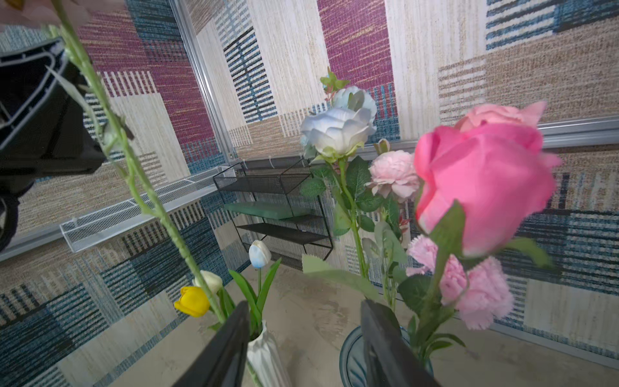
The frilly pink carnation located at column 486, row 300 lies at roughly 6.1 inches from the camera.
Of the yellow tulip located at column 194, row 304 and the soft pink rose located at column 392, row 170, the fingertips are closer to the soft pink rose.
Taken left-right from the claw, the frilly pink carnation located at column 486, row 300 is located 5.0 inches to the right.
